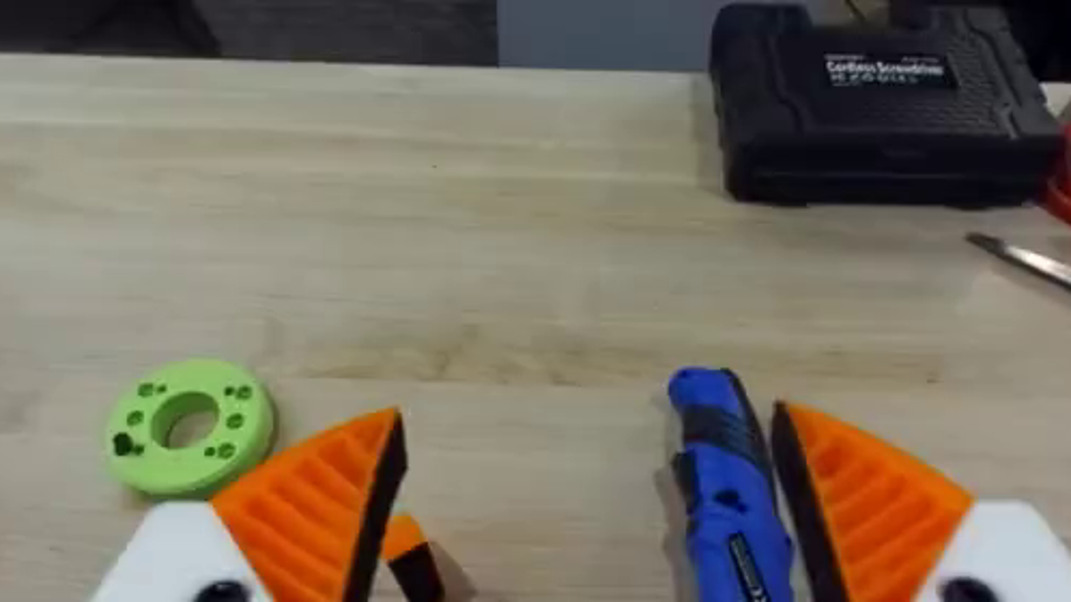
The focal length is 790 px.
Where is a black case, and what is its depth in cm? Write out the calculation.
Location: (884, 97)
Opposite edges: (715, 104), (1044, 104)
Size in pixels = 1044 - 715 = 329 px
Real size ~ 23.0 cm
Depth = focal length * real size / size in pixels = 790 * 23.0 / 329 = 55.2 cm
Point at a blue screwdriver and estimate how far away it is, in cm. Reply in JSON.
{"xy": [740, 562], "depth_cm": 38.5}
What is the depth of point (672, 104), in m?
0.639
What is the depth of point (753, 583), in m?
0.379
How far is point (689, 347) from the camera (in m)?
0.508
